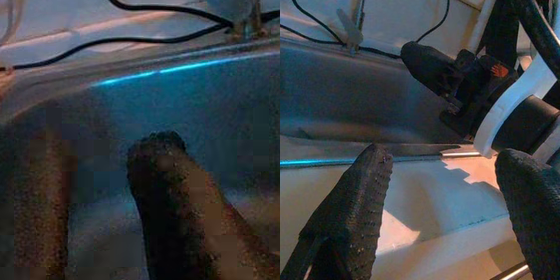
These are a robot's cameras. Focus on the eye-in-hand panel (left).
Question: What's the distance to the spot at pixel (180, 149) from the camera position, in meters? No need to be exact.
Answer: I'd say 0.09 m.

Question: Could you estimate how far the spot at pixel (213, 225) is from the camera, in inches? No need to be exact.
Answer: Around 3 in.

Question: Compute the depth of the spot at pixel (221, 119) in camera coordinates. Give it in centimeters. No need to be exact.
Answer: Looks like 39 cm.

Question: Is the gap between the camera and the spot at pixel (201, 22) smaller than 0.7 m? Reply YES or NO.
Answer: YES

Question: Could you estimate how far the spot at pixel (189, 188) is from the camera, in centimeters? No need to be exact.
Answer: That's 8 cm.

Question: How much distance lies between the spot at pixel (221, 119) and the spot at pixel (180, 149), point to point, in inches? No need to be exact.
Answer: Somewhere around 12 in.

